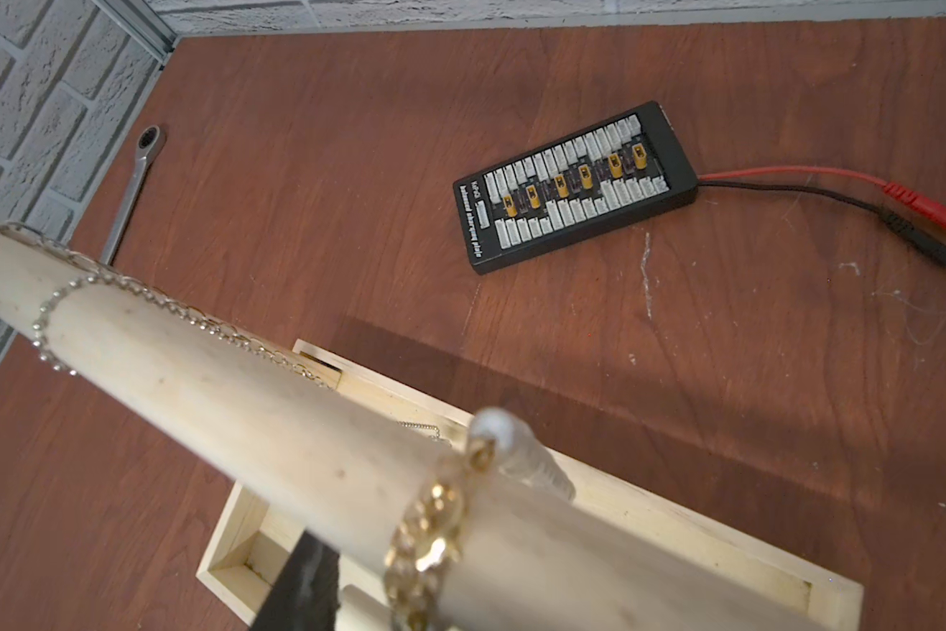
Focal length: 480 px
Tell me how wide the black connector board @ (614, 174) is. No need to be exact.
68mm
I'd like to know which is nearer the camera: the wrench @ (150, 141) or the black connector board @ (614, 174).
The black connector board
